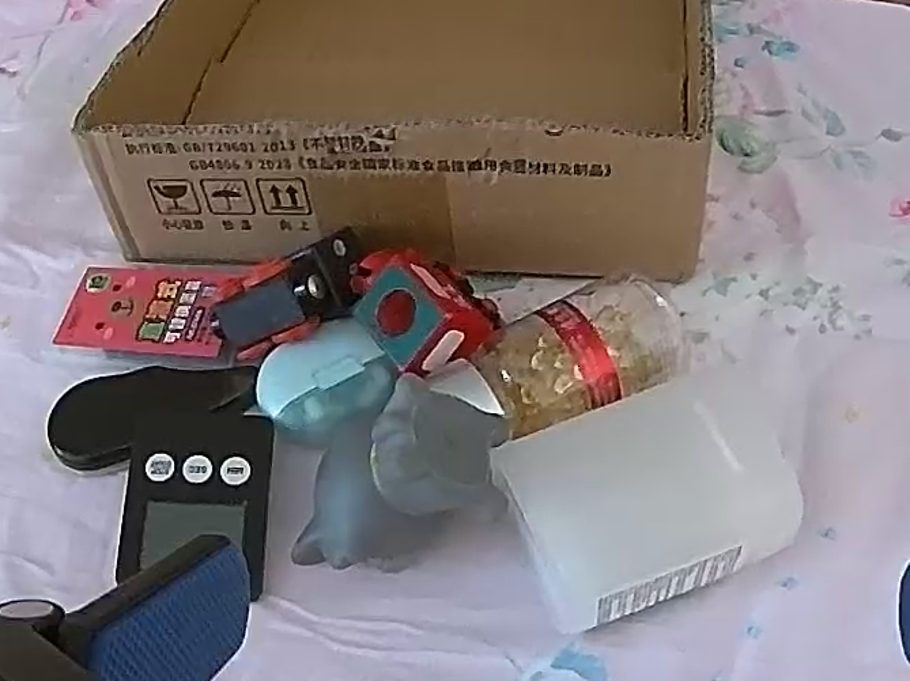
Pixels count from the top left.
| the white container seen at column 645, row 499 span across | 8.6 cm |
| the grey figurine distance to camera | 29.3 cm |
